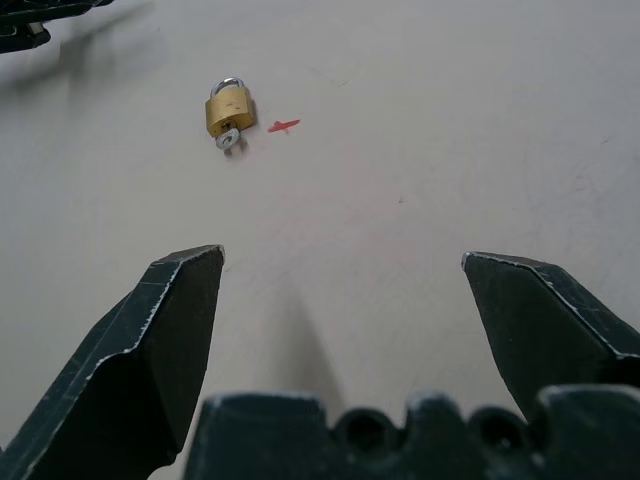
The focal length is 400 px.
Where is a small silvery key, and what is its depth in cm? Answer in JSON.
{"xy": [227, 139], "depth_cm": 20.9}
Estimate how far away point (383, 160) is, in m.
0.179
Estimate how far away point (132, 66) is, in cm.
29.8
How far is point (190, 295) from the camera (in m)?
0.076
